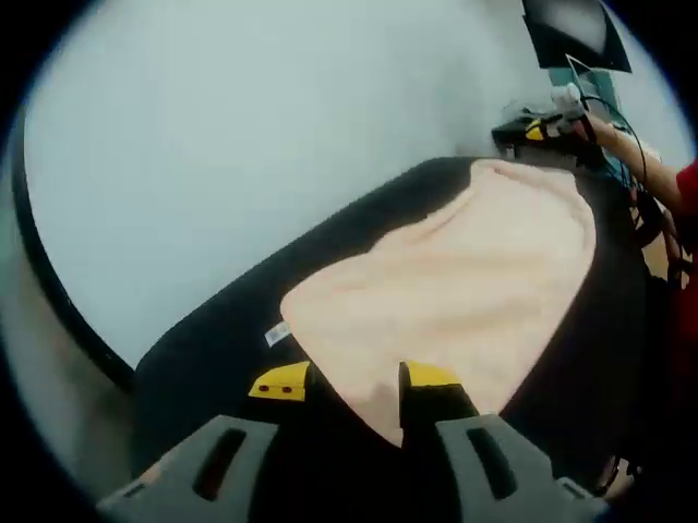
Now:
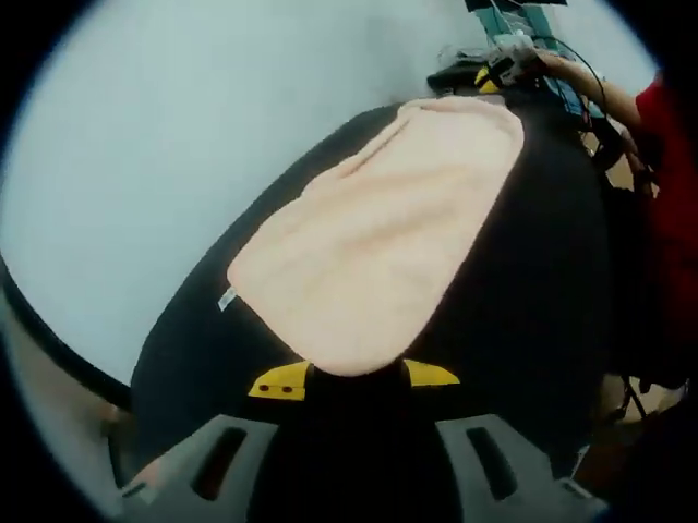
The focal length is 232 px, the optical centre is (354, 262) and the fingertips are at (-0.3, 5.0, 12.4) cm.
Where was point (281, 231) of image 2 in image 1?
[345, 284]
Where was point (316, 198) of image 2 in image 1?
[384, 260]
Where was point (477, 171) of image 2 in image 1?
[553, 269]
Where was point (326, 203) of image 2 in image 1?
[397, 268]
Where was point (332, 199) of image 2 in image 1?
[403, 266]
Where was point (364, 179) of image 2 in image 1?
[439, 251]
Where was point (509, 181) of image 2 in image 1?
[584, 287]
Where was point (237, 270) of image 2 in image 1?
[291, 308]
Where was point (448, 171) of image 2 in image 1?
[523, 264]
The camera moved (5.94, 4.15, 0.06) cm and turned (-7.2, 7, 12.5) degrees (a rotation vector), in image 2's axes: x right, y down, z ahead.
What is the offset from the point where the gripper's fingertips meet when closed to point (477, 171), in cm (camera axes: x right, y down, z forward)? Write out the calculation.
In image 1: (553, 269)
Lens distortion: too large to triangulate
Depth by eye ~ 23.2 cm
Right of the camera ~ 14.6 cm
Down from the camera ~ -10.9 cm
From the fingertips = (right, down, depth) - fingertips = (14.6, -10.9, 23.2) - (-0.3, 5.0, 12.4) = (14.9, -15.9, 10.8) cm
Would the fingertips close on that exact spot? no
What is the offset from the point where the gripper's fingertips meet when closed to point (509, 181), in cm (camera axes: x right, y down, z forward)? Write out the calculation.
In image 1: (584, 287)
Lens distortion: too large to triangulate
Depth by eye ~ 20.0 cm
Right of the camera ~ 17.0 cm
Down from the camera ~ -8.9 cm
From the fingertips = (right, down, depth) - fingertips = (17.0, -8.9, 20.0) - (-0.3, 5.0, 12.4) = (17.3, -13.9, 7.6) cm
Would the fingertips close on that exact spot? no
